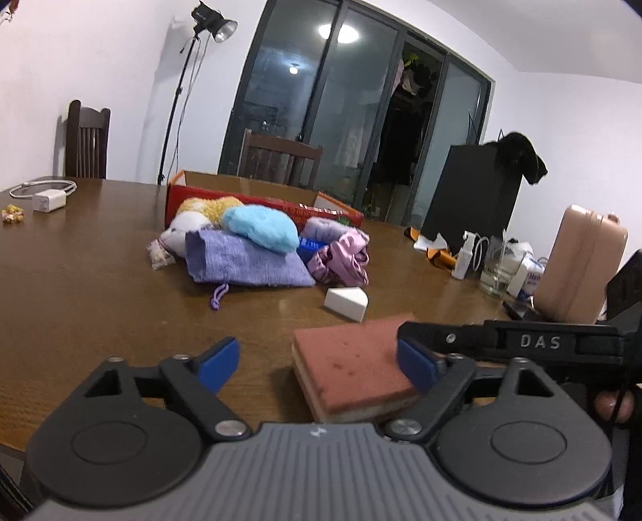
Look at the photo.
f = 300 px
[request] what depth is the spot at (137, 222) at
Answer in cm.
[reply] Roughly 40 cm.
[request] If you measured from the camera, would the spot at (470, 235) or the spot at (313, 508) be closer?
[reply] The spot at (313, 508) is in front.
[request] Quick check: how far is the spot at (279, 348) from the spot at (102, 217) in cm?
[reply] Just about 38 cm.
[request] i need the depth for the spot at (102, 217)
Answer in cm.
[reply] That's 38 cm.
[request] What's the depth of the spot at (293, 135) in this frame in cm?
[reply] Estimated at 213 cm.
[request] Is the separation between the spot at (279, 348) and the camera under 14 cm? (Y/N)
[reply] N
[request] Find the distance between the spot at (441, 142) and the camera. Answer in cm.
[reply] It's 249 cm away.
